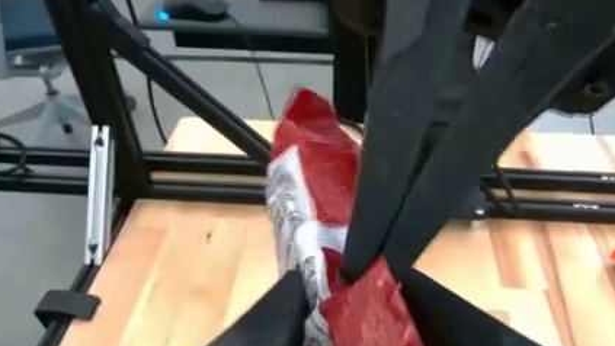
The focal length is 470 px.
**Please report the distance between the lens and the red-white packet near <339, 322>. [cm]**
Approx. 8.1cm.

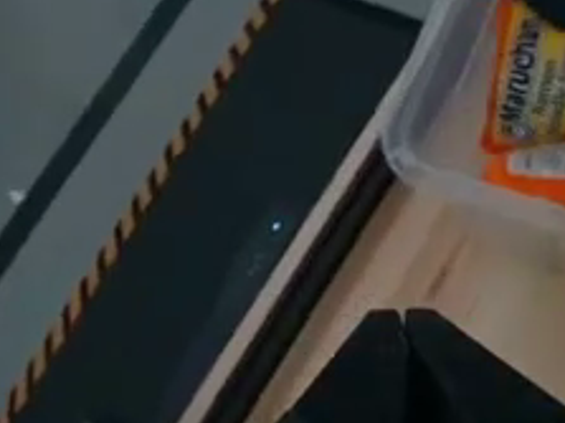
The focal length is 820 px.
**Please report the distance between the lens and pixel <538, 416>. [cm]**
Approx. 7.3cm.

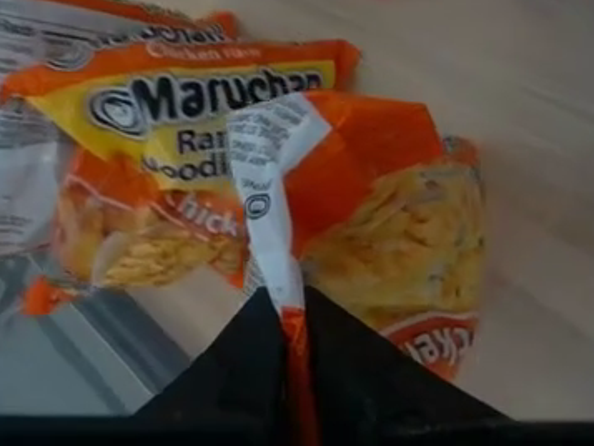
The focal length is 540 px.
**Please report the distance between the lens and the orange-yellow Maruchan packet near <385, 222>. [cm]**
Approx. 12.2cm.

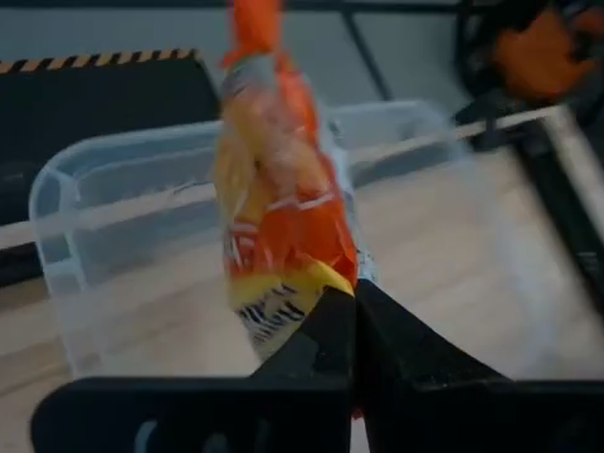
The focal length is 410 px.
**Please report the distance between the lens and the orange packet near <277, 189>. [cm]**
Approx. 11.5cm.

